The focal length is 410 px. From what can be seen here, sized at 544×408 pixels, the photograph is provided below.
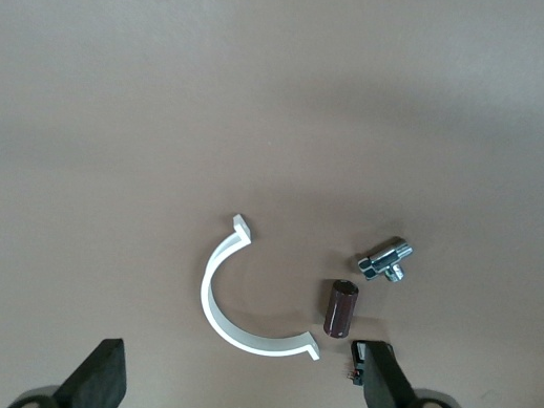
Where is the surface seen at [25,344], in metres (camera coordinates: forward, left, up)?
(0.498, 0.306, -0.175)

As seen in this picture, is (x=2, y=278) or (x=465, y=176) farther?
(x=2, y=278)

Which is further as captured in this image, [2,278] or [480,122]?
[2,278]

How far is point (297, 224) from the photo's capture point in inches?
17.33

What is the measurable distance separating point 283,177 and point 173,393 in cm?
32.8

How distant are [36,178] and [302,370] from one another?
15.10 inches

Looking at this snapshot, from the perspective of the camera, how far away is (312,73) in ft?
1.259

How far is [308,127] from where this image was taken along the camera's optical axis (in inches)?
15.83

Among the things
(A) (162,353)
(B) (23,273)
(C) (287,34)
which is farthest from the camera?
(A) (162,353)

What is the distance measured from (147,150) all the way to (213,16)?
0.469 feet

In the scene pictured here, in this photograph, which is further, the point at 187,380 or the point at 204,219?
the point at 187,380

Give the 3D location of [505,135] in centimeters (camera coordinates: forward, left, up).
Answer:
(40.6, -23.3, 6.8)

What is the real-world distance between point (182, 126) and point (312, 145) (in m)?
0.130

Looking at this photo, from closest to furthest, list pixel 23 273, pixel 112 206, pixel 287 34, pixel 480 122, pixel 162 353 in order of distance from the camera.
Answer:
pixel 287 34 → pixel 480 122 → pixel 112 206 → pixel 23 273 → pixel 162 353

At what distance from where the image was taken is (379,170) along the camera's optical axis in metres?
0.418

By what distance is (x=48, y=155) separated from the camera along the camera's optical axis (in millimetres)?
411

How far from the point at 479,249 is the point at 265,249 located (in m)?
0.239

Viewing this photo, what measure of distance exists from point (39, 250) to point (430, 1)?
47.1cm

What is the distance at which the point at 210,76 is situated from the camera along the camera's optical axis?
0.383m

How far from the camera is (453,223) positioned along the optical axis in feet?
1.446

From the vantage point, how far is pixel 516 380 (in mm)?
522

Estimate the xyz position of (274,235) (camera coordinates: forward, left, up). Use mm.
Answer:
(444, -3, -34)

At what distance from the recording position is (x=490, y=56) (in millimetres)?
379
